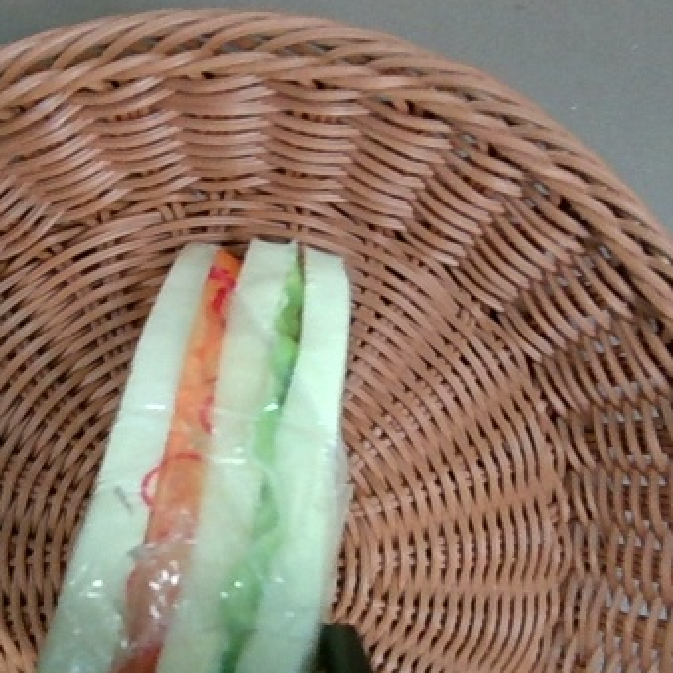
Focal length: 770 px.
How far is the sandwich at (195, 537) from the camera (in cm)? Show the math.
True span ≈ 5.4 cm
Endpoints: (87, 516), (336, 565)
Span in the image = √((336 - 87)² + (565 - 516)²) = 254 px
Depth = focal length × true span / span in the image = 770 × 5.4 / 254 = 16.4 cm
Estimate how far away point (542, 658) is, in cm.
24.2
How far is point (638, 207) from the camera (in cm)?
19.6
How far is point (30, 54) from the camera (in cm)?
17.5
